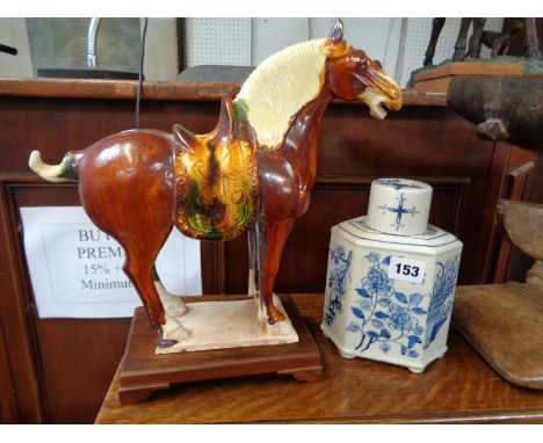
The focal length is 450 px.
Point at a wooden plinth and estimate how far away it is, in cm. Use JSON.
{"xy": [214, 361], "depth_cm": 54.4}
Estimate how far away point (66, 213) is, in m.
0.721
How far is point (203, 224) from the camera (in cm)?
51.6
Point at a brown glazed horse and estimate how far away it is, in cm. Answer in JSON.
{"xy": [224, 171], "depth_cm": 50.0}
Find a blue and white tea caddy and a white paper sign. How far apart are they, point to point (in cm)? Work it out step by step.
Blue and white tea caddy: pixel (391, 278), depth ≈ 57.0 cm
White paper sign: pixel (93, 264), depth ≈ 75.3 cm
Gap in the image plane ≈ 45.3 cm
Depth gap = 75.3 - 57.0 = 18.3 cm
Straight-line distance = √(gap in the image plane² + depth gap²) = √(45.3² + 18.3²) = 48.9 cm
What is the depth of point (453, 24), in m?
1.070
